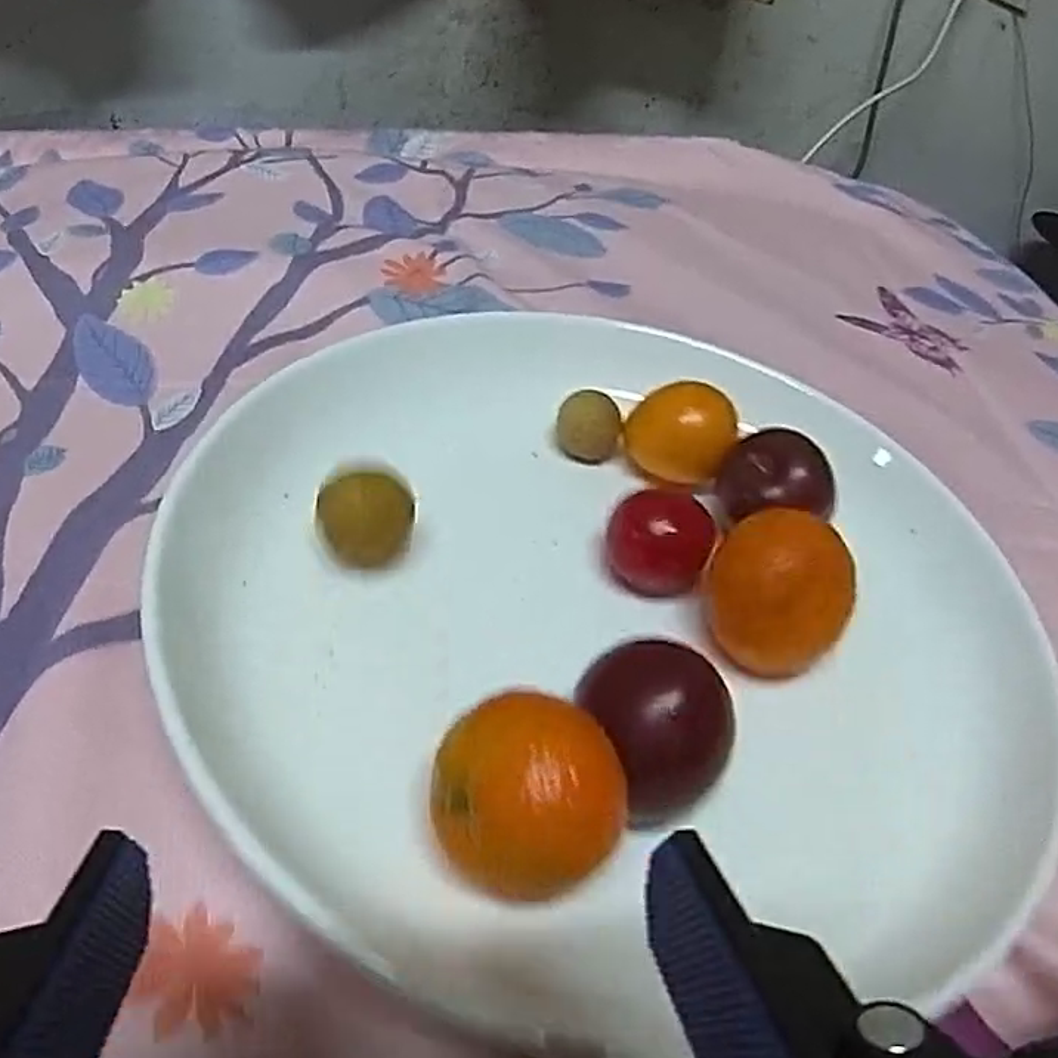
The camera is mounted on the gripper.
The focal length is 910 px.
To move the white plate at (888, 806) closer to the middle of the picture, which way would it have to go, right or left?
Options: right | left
left
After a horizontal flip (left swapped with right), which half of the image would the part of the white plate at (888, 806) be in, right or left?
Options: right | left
left
